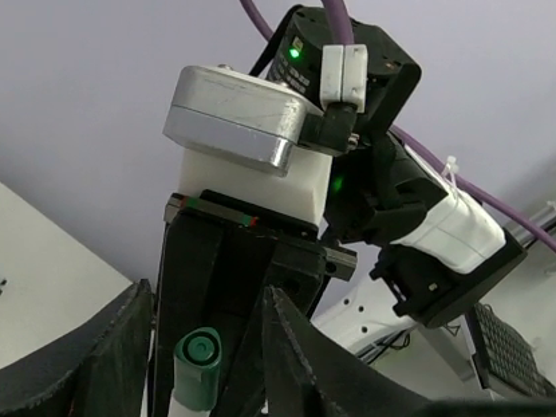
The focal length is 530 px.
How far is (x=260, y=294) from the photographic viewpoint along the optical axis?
0.204 meters

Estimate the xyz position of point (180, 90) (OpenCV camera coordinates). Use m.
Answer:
(-0.031, -0.037, 0.164)

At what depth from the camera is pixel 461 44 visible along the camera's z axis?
77.3 cm

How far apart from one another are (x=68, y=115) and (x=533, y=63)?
0.676 m

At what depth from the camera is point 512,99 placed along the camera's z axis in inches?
32.13

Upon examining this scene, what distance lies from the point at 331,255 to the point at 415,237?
21.6cm

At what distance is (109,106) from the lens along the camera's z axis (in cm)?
74.6

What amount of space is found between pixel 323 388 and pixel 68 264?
28.61 inches

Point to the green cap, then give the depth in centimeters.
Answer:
[198,353], 13.5 centimeters

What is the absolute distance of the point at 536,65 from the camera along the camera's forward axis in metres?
0.798

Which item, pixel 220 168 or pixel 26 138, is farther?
pixel 26 138

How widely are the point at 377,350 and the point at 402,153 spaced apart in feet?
2.139

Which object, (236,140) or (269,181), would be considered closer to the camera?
(236,140)

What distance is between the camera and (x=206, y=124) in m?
0.162

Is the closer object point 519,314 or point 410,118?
point 410,118

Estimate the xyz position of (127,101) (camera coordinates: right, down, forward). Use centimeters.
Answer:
(-21.7, -15.4, 74.6)

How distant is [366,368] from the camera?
0.293ft

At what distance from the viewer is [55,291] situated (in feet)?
2.200
